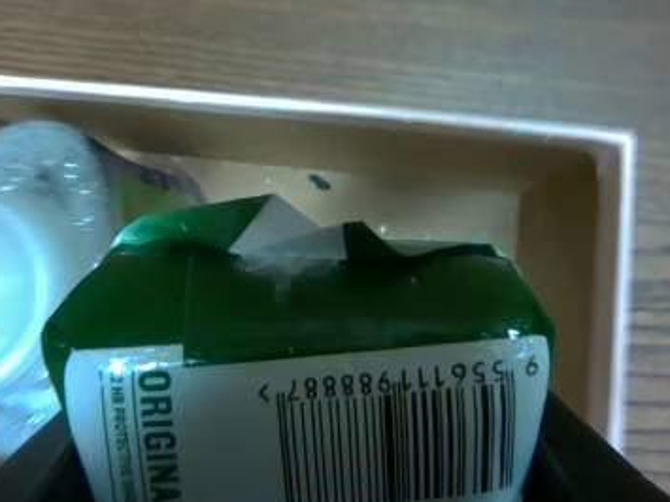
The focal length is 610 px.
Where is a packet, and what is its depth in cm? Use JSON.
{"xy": [297, 363], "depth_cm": 6.6}
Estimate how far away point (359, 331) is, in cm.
6.7
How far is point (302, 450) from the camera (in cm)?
6.8
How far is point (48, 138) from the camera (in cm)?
14.5
